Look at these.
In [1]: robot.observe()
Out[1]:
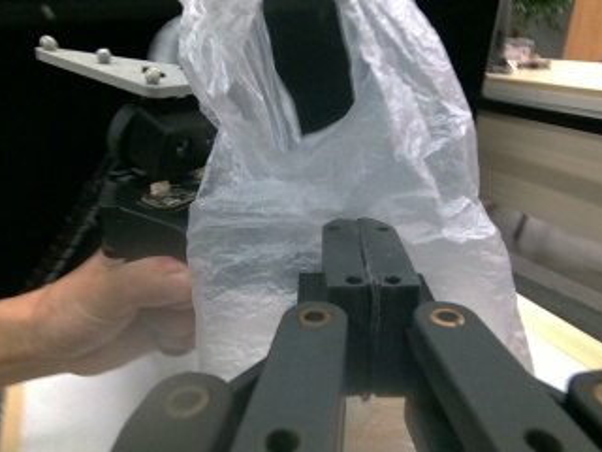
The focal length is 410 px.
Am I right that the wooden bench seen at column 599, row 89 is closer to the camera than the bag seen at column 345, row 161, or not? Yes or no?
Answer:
No
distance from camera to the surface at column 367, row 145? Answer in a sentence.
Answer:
I'd say 148 millimeters.
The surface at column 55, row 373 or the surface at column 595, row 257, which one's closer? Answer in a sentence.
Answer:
The surface at column 55, row 373 is in front.
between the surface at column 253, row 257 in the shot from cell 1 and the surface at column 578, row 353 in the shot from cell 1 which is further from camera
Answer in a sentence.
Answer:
That's the surface at column 578, row 353 in the shot from cell 1.
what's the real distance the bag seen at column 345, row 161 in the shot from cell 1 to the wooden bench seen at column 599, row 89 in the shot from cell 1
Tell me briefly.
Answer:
Roughly 1496 millimeters in a straight line.
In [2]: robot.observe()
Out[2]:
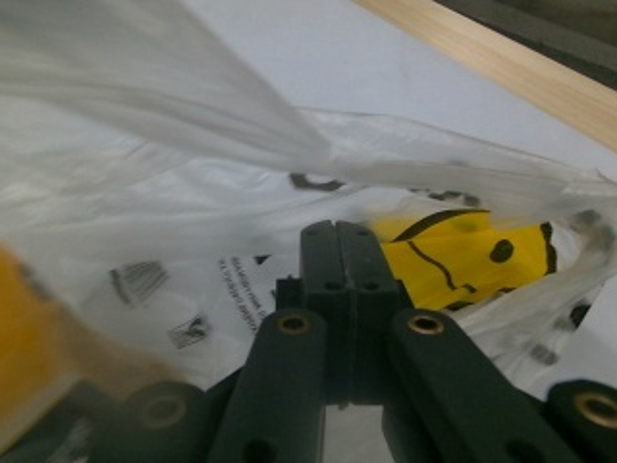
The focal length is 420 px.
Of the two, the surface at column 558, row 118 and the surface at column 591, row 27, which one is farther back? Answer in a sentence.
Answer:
It's the surface at column 591, row 27.
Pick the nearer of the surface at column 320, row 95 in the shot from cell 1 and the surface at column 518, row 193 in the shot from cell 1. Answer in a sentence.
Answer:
The surface at column 320, row 95 in the shot from cell 1 is closest.
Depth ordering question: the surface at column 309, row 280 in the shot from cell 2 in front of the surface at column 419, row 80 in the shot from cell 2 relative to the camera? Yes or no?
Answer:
Yes
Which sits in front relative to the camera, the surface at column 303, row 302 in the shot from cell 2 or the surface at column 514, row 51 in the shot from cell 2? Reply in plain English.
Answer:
The surface at column 303, row 302 in the shot from cell 2.
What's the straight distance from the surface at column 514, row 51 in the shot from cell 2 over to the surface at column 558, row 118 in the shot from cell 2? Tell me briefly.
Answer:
Roughly 80 millimeters in a straight line.
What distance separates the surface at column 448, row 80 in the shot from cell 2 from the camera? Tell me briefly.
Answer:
Looks like 285 millimeters.
